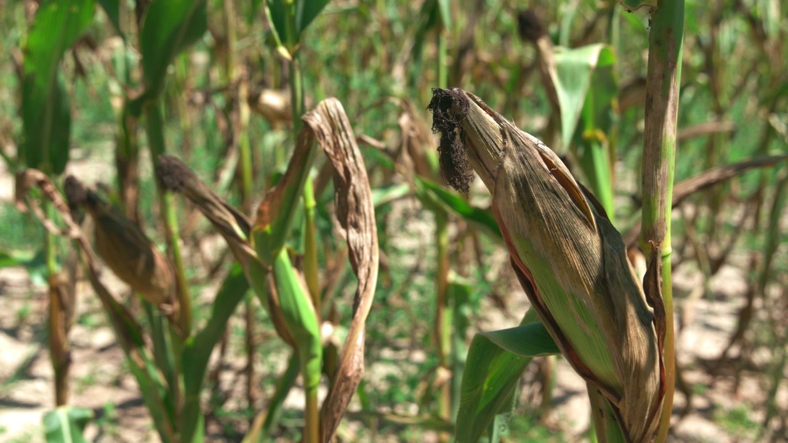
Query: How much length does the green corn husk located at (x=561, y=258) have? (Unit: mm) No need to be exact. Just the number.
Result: 283
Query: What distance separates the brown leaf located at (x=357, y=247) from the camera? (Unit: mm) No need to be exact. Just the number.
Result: 875
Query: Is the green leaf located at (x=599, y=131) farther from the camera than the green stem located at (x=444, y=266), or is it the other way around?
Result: green stem
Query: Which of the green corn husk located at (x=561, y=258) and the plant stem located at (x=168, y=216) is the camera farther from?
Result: plant stem
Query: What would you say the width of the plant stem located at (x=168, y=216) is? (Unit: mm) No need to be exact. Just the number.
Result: 17
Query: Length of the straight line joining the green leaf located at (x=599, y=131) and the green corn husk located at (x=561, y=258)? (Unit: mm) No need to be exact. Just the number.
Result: 369
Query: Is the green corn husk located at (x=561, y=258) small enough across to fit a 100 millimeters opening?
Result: Yes
